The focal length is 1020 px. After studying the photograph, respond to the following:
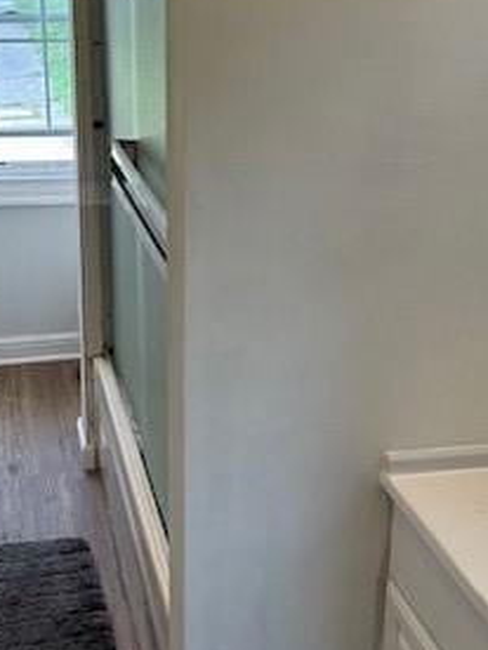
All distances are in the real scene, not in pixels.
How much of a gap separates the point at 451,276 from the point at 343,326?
6.9 inches

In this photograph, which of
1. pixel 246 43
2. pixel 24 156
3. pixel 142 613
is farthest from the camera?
pixel 24 156

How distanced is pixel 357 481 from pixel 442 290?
32 centimetres

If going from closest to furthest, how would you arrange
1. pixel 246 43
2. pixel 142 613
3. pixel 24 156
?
pixel 246 43
pixel 142 613
pixel 24 156

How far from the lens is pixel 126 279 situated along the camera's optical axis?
278 centimetres

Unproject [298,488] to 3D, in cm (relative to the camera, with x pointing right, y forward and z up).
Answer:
(8, 156, -25)

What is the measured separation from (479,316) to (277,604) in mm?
547

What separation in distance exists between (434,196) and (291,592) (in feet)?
2.14

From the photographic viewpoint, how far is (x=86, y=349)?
3256mm

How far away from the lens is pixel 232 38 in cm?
132

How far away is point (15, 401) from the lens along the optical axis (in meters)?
3.91

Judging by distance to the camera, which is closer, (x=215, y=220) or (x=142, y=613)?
(x=215, y=220)

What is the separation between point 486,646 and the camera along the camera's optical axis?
132cm

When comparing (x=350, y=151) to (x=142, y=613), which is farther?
(x=142, y=613)

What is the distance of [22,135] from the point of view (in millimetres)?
4155

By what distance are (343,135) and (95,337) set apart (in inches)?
76.4

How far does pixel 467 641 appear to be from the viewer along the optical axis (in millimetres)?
1376

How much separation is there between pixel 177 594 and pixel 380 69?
836 millimetres

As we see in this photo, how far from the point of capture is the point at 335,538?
160 centimetres

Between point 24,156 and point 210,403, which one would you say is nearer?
point 210,403

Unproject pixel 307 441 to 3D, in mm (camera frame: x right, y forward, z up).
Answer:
(95, 1537, -176)

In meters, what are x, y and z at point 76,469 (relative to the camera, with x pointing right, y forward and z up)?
(-0.56, 3.38, -0.49)

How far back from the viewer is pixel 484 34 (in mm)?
1403
